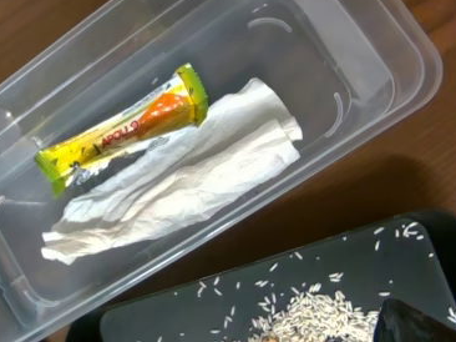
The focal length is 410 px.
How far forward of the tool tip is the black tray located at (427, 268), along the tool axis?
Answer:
5.9 inches
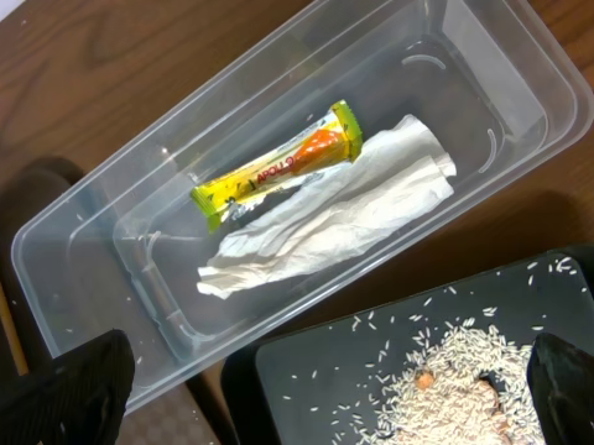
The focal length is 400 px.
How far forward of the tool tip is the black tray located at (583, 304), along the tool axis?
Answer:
5.9 inches
